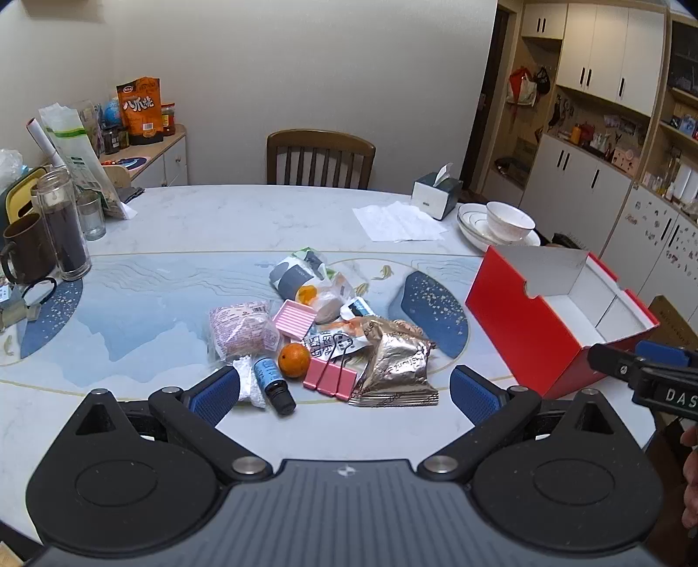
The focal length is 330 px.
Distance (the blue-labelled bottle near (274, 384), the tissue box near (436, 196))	57.7 cm
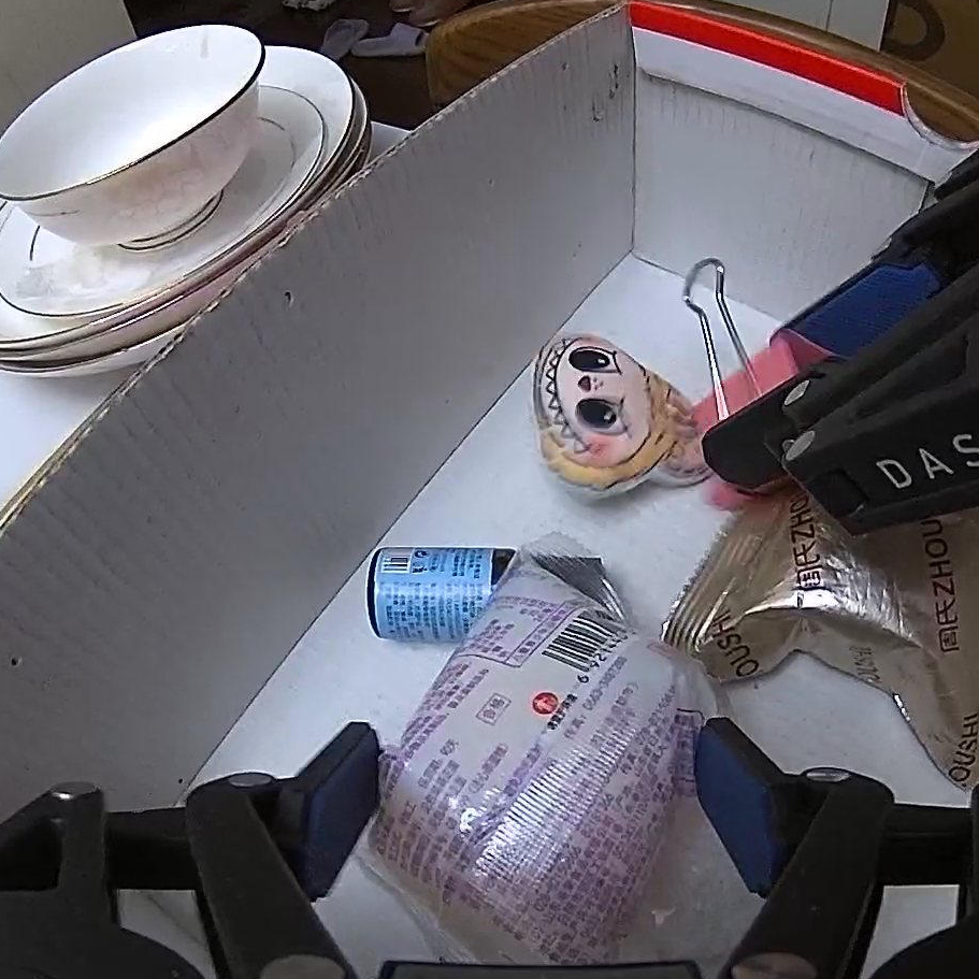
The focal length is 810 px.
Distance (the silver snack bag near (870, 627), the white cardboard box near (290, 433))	14.6 cm
